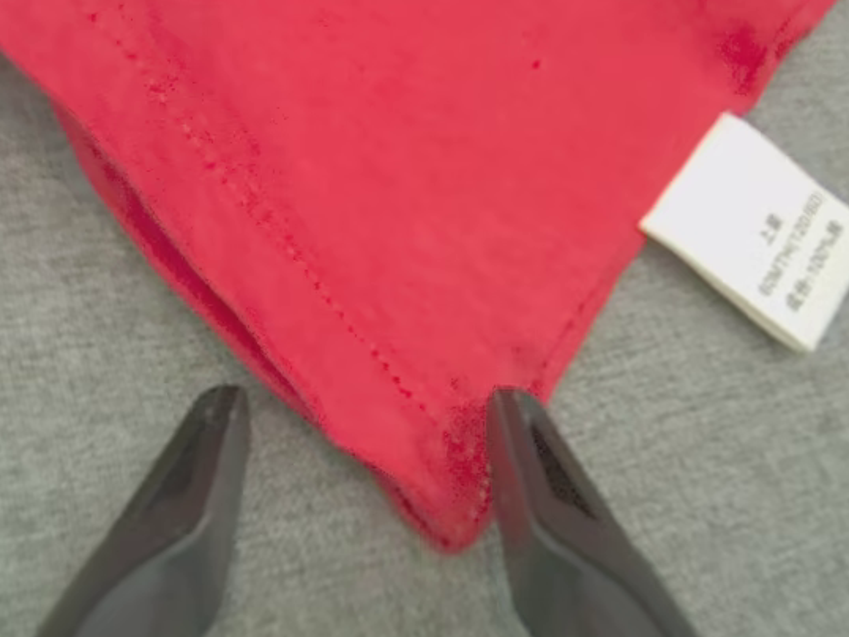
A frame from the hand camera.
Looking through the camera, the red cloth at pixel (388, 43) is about 12.0 cm away.
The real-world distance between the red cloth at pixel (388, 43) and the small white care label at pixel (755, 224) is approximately 6.3 cm.
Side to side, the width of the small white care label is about 3.2 cm.
